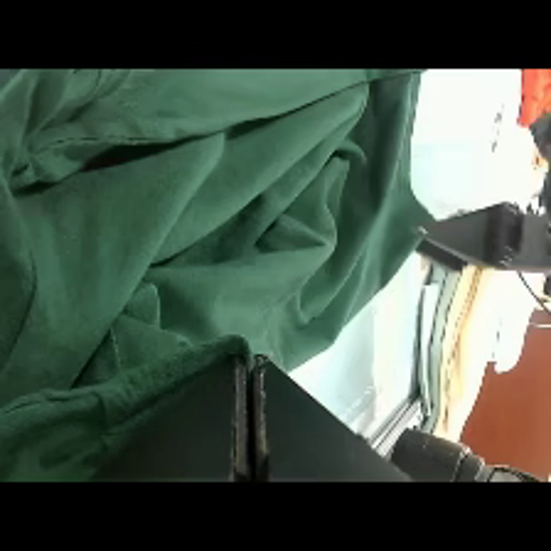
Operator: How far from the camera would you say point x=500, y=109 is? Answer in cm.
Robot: 89.7 centimetres
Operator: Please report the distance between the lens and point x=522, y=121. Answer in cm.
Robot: 103.7 centimetres
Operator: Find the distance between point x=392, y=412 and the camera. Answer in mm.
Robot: 677 millimetres
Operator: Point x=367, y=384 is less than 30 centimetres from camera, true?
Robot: no
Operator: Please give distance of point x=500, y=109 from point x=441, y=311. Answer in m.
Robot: 0.366 metres
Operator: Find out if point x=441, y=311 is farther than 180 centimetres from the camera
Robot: no
